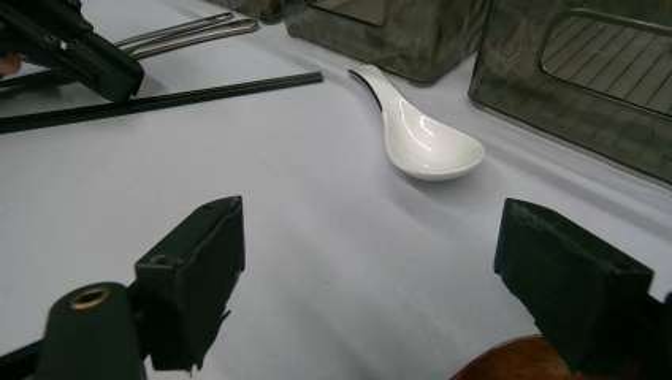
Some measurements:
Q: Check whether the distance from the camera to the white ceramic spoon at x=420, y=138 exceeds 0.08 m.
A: Yep
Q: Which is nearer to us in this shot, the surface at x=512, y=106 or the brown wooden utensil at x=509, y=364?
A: The brown wooden utensil at x=509, y=364
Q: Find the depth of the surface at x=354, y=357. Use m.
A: Approx. 0.12 m
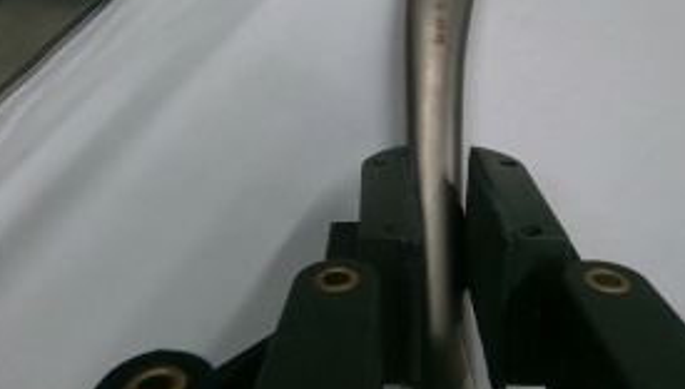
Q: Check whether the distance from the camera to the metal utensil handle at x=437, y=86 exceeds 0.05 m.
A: Yep
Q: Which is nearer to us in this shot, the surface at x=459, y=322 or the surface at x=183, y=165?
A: The surface at x=459, y=322
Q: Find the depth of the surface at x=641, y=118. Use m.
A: Approx. 0.13 m
